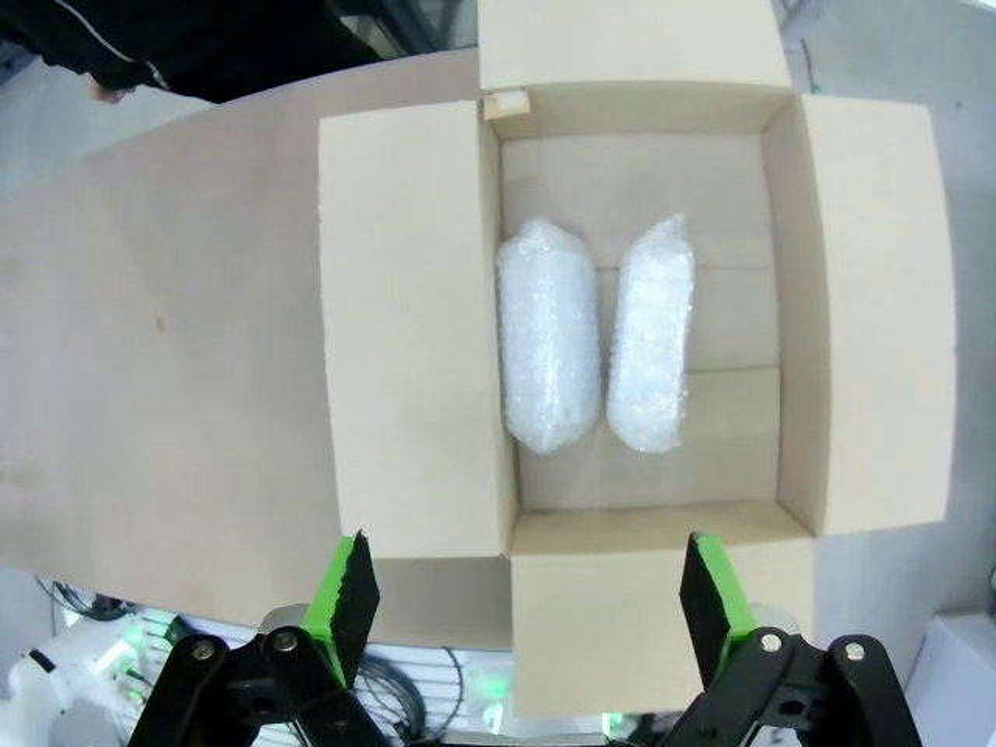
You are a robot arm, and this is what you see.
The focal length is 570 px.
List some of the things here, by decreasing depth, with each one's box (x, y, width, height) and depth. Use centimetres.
bubble wrapped package: [496, 219, 105, 234]; 41.3 cm
bubble wrapped package: [607, 216, 87, 237]; 41.0 cm
open cardboard box: [321, 0, 633, 714]; 38.2 cm

